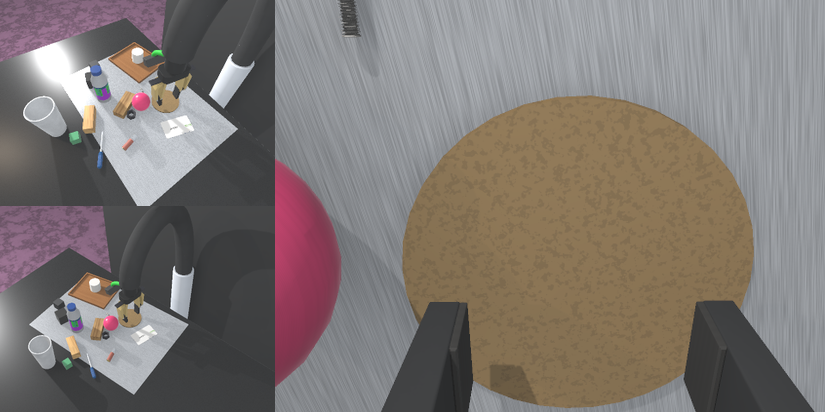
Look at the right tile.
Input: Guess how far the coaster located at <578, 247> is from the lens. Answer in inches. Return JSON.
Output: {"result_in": 4.8}
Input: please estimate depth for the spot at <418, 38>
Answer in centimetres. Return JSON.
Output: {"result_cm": 10.5}
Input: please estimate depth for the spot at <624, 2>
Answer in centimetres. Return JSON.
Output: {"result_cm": 10.4}
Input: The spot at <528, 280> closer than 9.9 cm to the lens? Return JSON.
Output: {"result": false}
